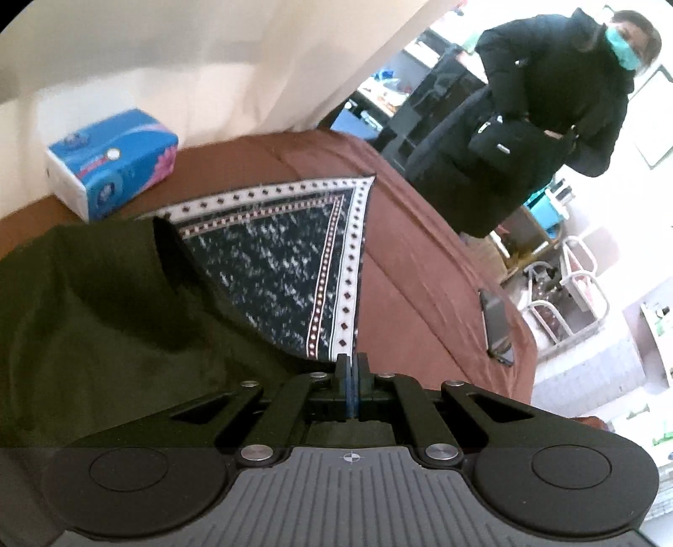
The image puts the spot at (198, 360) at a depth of 224 mm.
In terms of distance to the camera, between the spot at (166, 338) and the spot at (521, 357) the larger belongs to the spot at (521, 357).
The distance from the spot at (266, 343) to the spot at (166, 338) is 84 mm.
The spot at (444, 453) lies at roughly 57 mm from the camera.
